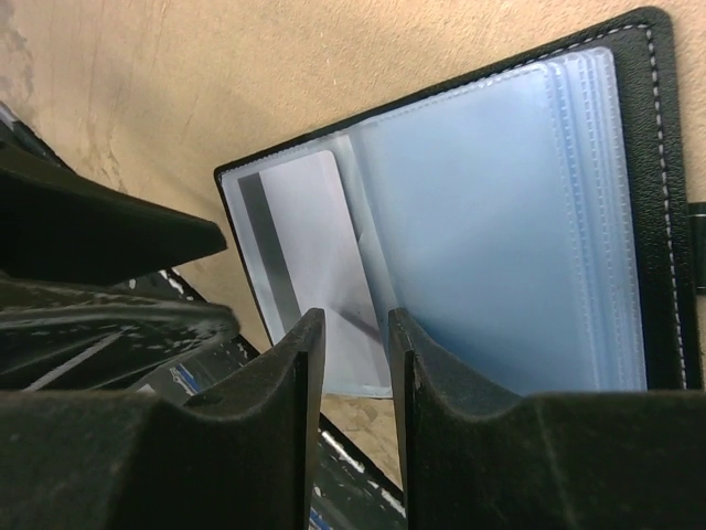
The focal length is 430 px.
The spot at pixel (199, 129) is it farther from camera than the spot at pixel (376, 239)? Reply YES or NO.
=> YES
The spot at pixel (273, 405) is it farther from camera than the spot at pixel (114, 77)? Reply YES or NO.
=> NO
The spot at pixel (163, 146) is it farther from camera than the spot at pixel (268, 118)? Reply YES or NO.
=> YES
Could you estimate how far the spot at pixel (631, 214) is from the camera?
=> 97 millimeters
